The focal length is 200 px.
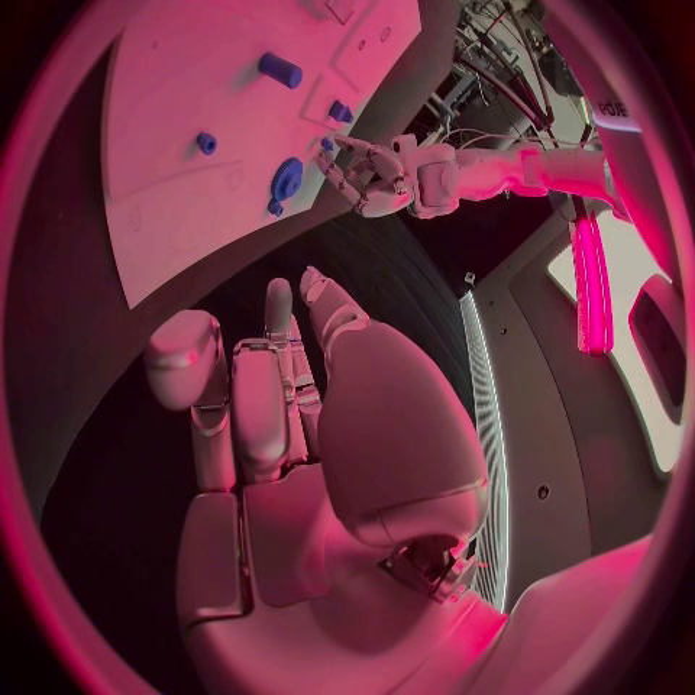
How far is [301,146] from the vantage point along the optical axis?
0.207 meters

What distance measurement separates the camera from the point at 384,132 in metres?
0.493

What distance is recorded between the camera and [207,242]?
17.0cm
